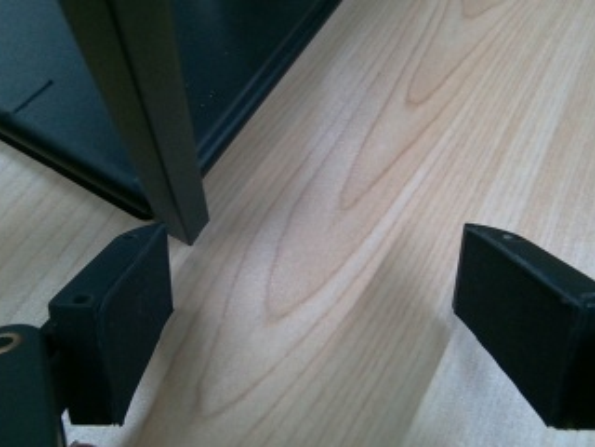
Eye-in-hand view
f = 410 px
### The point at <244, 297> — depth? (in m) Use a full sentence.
The point at <244, 297> has a depth from the camera of 0.11 m.

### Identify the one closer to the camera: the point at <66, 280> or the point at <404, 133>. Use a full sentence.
Of the point at <66, 280> and the point at <404, 133>, the lower depth value goes to the point at <66, 280>.

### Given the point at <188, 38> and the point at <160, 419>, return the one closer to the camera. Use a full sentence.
From the camera's viewpoint, the closer of the point at <188, 38> and the point at <160, 419> is the point at <160, 419>.

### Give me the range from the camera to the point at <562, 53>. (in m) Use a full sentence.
Looking through the camera, the point at <562, 53> is about 0.16 m away.

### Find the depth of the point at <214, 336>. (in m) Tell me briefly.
The point at <214, 336> sits 0.10 m from the camera.

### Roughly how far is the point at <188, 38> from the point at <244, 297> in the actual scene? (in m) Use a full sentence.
The direct distance between the point at <188, 38> and the point at <244, 297> works out to 0.09 m.

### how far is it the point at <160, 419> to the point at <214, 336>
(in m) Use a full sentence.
The distance of the point at <160, 419> from the point at <214, 336> is about 0.02 m.

